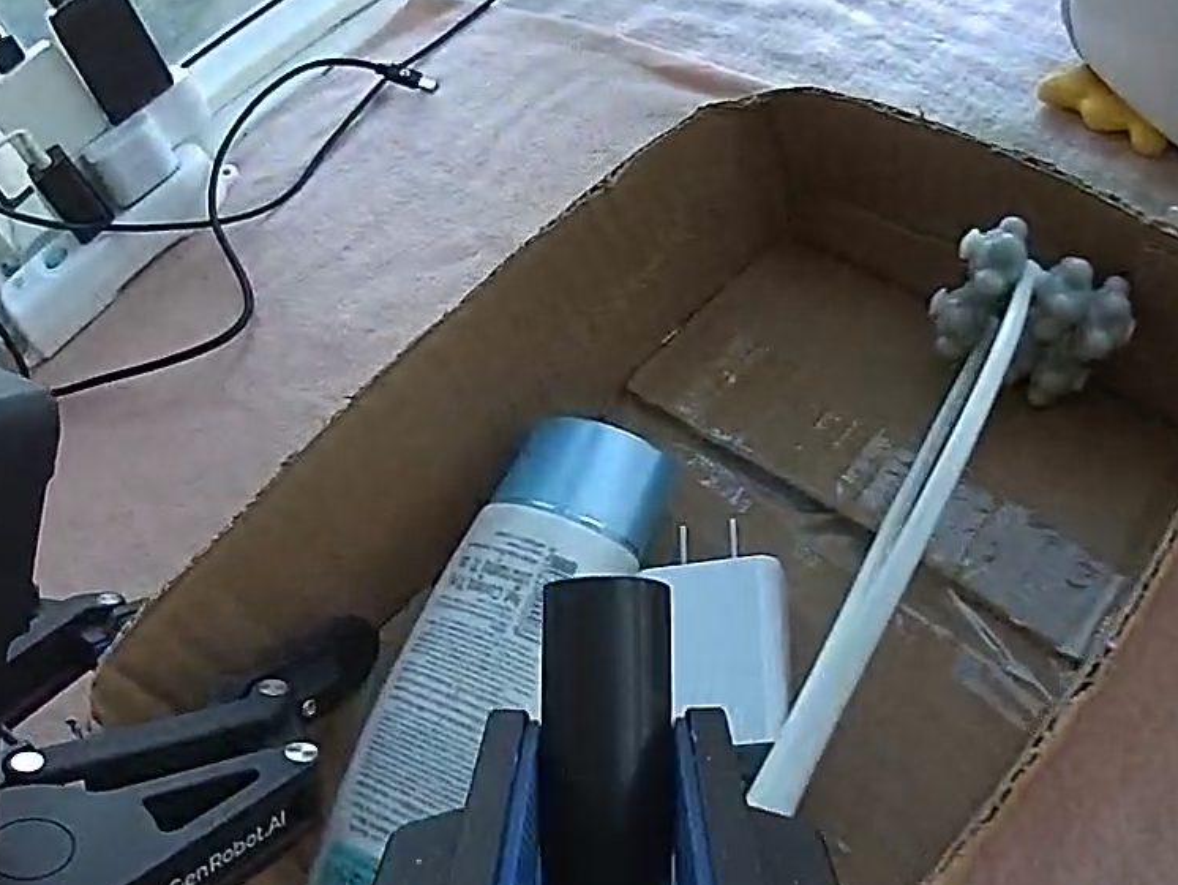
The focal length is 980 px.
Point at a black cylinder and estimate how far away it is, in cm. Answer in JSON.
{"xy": [602, 713], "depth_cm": 11.4}
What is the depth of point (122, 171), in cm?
39.5
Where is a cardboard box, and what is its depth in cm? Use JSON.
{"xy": [725, 299], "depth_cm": 30.1}
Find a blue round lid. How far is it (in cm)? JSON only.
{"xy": [585, 470], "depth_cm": 24.2}
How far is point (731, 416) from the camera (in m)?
0.274
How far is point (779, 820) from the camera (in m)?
0.097
